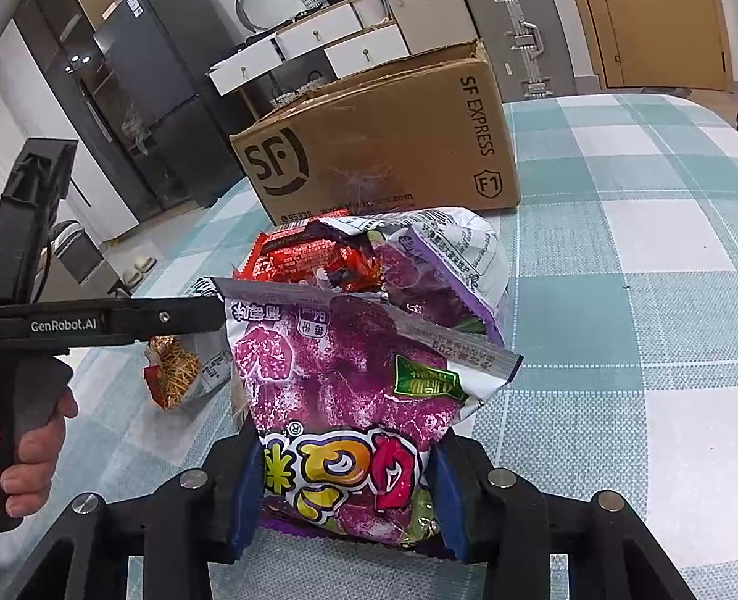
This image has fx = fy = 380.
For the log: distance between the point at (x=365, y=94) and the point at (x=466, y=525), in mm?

252 mm

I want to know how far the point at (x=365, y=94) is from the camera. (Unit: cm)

23 cm

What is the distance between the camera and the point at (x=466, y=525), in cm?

6 cm

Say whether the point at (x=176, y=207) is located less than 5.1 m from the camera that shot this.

yep

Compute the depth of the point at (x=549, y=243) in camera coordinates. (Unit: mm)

235 mm

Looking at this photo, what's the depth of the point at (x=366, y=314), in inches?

4 in

